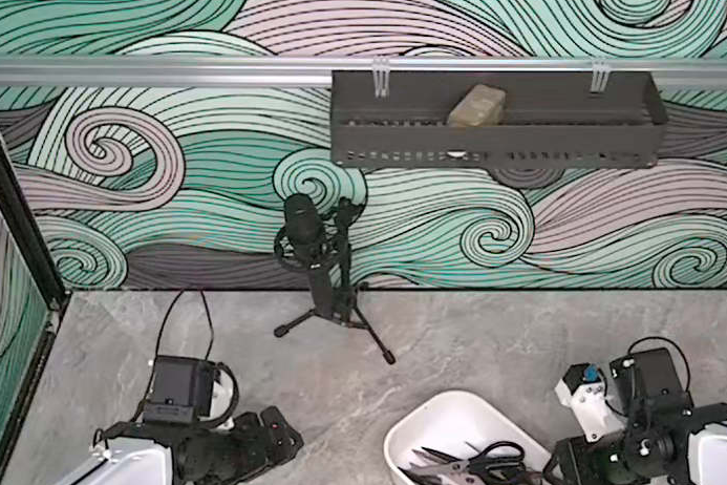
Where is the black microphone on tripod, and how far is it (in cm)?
(316, 234), 98.2 cm
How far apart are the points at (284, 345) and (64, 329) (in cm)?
35.4
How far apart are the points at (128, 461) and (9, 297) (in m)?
0.659
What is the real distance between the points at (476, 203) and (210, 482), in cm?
60.0
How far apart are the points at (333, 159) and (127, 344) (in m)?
0.466
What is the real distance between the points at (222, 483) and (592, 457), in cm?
40.9
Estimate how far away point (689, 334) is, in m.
1.191
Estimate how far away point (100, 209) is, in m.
1.162
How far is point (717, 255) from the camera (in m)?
1.237
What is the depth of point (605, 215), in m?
1.178
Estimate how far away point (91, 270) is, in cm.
125.1
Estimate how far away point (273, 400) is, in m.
1.106
